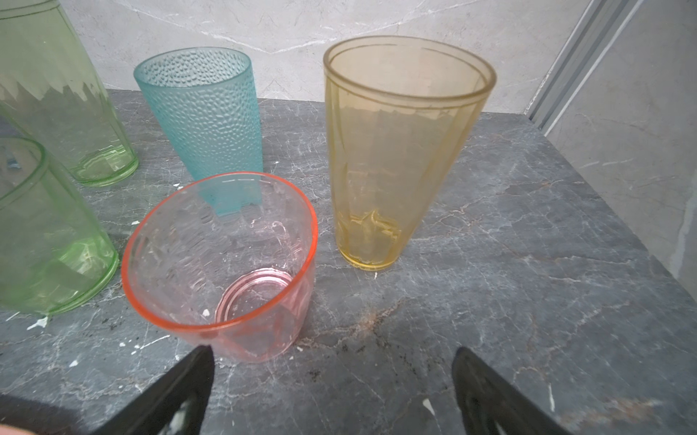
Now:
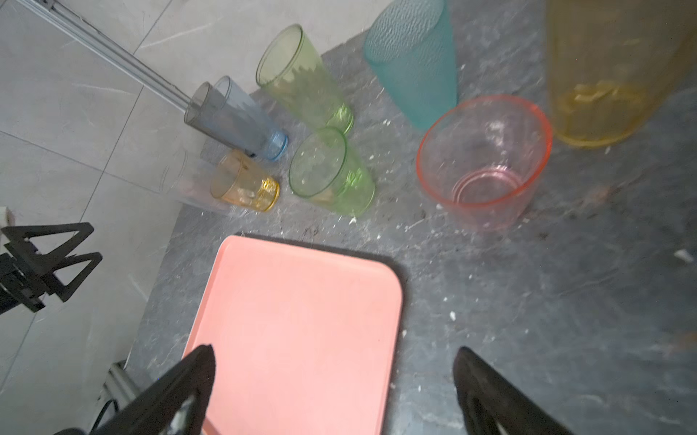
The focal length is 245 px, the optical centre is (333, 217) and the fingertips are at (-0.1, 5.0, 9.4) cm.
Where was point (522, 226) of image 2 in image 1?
[294, 358]
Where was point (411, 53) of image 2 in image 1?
[191, 91]
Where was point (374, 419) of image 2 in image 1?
out of view
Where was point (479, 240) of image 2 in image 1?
[239, 379]
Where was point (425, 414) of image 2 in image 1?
out of view
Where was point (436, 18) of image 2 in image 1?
[234, 74]
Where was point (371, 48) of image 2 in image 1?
[146, 70]
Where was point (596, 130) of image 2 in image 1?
[367, 252]
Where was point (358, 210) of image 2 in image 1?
[60, 303]
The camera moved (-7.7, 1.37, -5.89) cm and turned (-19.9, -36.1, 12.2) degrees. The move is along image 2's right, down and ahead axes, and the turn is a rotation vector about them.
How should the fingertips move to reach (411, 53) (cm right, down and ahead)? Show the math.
Same point in image 1: (191, 91)
Lens distortion: small
Corrected for the turn = (191, 91) rotated by (19.9, 36.1, -12.2) degrees = (315, 16)
Disparity in x = 315 - 411 = -96 px
Pixels from centre = 315 - 333 = -18 px
Depth = (focal length * move right - pixels from centre * move ahead) / disparity = (245 * (-7.7) - (-18) * (-5.89)) / (-96) = (-1886.5 - 106.02) / (-96) = -1992.52 / (-96) = 20.8 cm
Right of the camera ~ 6.8 cm
Down from the camera ~ -13.1 cm
From the fingertips = (right, down, depth) - fingertips = (6.8, -13.1, 20.8) - (-0.1, 5.0, 9.4) = (6.9, -18.1, 11.4) cm
Would closing now pinch that exact spot? no
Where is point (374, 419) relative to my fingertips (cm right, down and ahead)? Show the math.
Same point in image 1: out of view, so can't triangulate
Estimated depth ~ 23.5 cm
Right of the camera ~ 4.1 cm
Down from the camera ~ 18.3 cm
From the fingertips = (right, down, depth) - fingertips = (4.1, 18.3, 23.5) - (-0.1, 5.0, 9.4) = (4.2, 13.3, 14.1) cm
Would closing now pinch that exact spot? no
